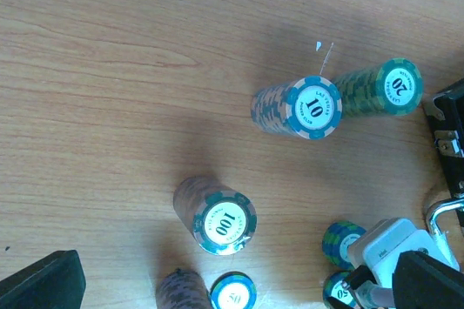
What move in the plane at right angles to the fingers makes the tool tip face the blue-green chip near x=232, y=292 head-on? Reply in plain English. Needs 0.4 cm left and 15.1 cm down to point at the blue-green chip near x=232, y=292.
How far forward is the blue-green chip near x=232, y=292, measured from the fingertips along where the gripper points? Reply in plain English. Roughly 12.9 cm.
